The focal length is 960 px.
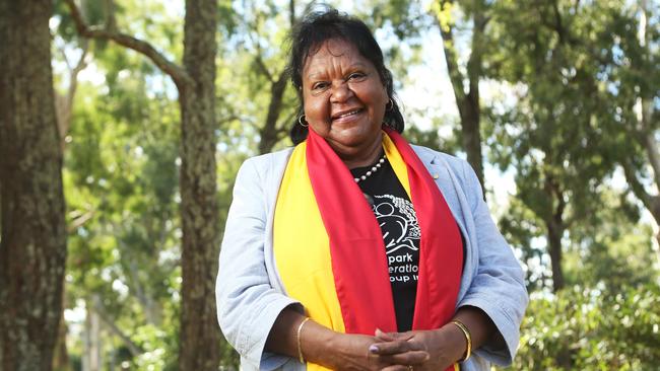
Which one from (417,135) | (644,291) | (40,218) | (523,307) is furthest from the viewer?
(417,135)

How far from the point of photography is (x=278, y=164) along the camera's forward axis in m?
2.84

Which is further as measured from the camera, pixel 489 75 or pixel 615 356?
pixel 489 75

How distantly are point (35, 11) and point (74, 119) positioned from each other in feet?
51.6

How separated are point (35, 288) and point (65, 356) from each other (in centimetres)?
1599

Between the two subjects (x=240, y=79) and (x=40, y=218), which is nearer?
(x=40, y=218)

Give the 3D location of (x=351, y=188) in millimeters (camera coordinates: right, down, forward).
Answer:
(61, 7, 2672)

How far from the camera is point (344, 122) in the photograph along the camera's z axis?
281 cm

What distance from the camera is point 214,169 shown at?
954cm

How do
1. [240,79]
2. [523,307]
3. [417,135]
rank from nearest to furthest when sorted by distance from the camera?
1. [523,307]
2. [417,135]
3. [240,79]

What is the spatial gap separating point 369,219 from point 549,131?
14.9m

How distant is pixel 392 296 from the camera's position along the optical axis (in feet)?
8.30

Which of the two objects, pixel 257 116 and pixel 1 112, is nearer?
pixel 1 112

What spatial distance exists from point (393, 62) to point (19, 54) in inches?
381

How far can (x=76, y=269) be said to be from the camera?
76.8ft

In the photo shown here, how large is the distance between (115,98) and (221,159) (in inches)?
160

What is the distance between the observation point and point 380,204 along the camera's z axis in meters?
2.74

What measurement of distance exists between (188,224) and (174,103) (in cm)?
1519

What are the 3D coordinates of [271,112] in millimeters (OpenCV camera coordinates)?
(-869, -1096, 14234)

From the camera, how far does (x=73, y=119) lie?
2356 cm

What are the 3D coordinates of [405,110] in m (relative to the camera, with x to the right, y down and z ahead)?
(0.26, -0.26, 3.35)

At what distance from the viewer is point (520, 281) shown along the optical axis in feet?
8.97

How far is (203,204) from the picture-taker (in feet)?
30.4
